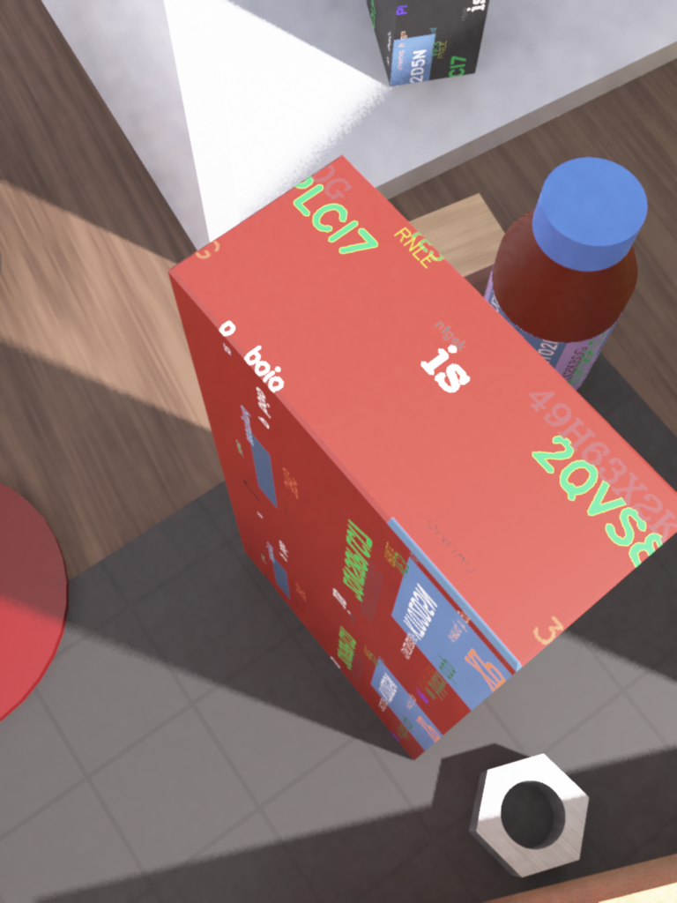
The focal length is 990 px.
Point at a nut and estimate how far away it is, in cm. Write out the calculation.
Pixel: (561, 802)
Edges: (471, 834), (588, 798)
Apparent size = sqrt((588 - 471)^2 + (834 - 798)^2) = 122 px
Real size: about 3.8 cm
Distance = focal length * real size / apparent size = 990 * 3.8 / 122 = 30.8 cm
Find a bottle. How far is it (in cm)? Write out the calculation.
Pixel: (571, 264)
Edges: (509, 227), (630, 297)
Apparent size = sqrt((630 - 509)^2 + (297 - 227)^2) = 140 px
Real size: about 4.3 cm
Distance = focal length * real size / apparent size = 990 * 4.3 / 140 = 30.4 cm
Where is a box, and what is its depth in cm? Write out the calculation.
Pixel: (404, 453)
Edges: (211, 242), (554, 637)
Apparent size = sqrt((554 - 211)^2 + (637 - 242)^2) = 523 px
Real size: about 9.2 cm
Distance = focal length * real size / apparent size = 990 * 9.2 / 523 = 17.4 cm
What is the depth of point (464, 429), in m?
0.167
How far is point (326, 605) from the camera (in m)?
0.271
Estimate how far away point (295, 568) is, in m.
0.276
